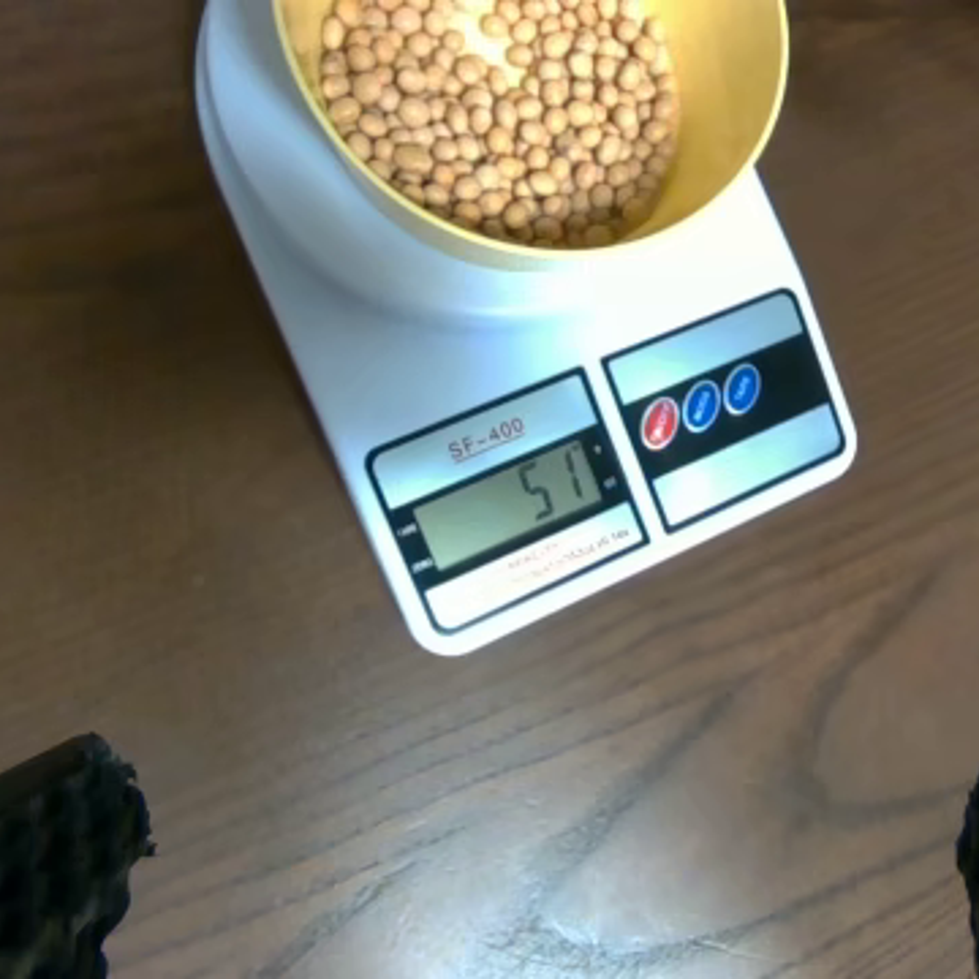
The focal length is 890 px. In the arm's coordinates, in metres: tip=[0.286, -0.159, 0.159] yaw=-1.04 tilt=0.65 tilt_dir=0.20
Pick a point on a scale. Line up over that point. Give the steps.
Scale: at (335, 297)
Spot straight below the gripper: (418, 691)
Gap right in the image ≈ -0.028 m
Gap up in the image ≈ 0.105 m
Image right, in the arm's axes = (cos(yaw), sin(yaw)) = (cos(-1.04), sin(-1.04)) = (0.506, -0.862)
Image up, in the arm's axes = (-sin(yaw), cos(yaw)) = (0.862, 0.506)
Move = gap right × image right + gap up × image up = -0.028 × (0.506, -0.862) + 0.105 × (0.862, 0.506) = (0.076, 0.077) m
Target = tip + move = (0.286, -0.159) + (0.076, 0.077) = (0.362, -0.082) m
Distance to move = √(0.076² + 0.077²) = 0.108 m
Already lined up (within 0.02 m)? 0.108 ≥ 0.02, so no
